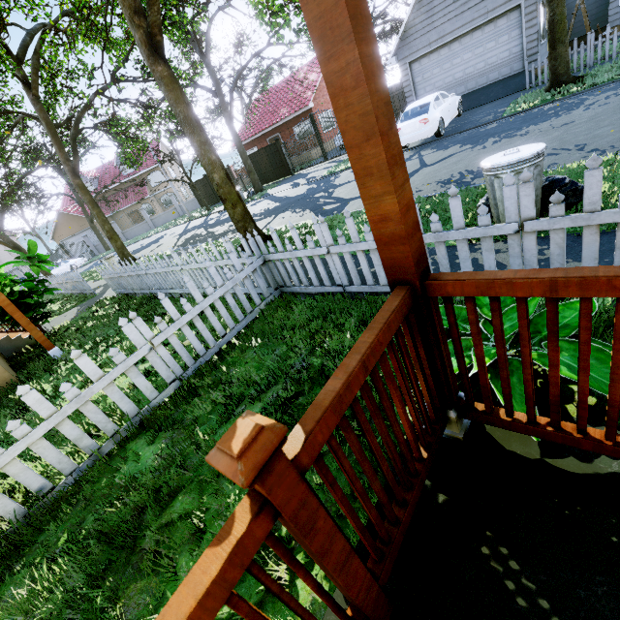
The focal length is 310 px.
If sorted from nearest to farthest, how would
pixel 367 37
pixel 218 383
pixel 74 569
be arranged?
pixel 367 37 → pixel 74 569 → pixel 218 383

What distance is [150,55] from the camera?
666 cm

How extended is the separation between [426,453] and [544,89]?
594 inches

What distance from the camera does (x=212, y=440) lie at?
2760 mm

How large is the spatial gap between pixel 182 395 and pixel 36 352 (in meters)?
6.99

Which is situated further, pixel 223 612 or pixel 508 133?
pixel 508 133

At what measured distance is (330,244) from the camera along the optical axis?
149 inches

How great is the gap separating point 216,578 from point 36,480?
3.40m

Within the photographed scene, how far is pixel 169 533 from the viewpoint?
6.83 feet

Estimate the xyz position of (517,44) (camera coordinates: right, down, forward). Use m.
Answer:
(9.29, -11.89, 13.86)

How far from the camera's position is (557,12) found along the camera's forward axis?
970cm

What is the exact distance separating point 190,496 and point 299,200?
12.6 meters

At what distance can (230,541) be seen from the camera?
2.18 ft

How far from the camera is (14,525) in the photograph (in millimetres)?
2752

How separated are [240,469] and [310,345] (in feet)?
9.38

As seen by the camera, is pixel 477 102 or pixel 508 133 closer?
pixel 508 133

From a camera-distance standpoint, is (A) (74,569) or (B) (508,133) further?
(B) (508,133)

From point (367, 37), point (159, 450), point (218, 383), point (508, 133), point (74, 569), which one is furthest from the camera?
point (508, 133)

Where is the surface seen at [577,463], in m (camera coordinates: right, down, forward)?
(1.15, 0.66, 1.33)

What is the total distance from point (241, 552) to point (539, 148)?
4564 mm

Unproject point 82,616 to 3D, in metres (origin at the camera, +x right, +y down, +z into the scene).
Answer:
(-1.39, 1.88, 1.90)

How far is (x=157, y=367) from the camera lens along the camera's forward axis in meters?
3.62

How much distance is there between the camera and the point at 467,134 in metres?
11.1
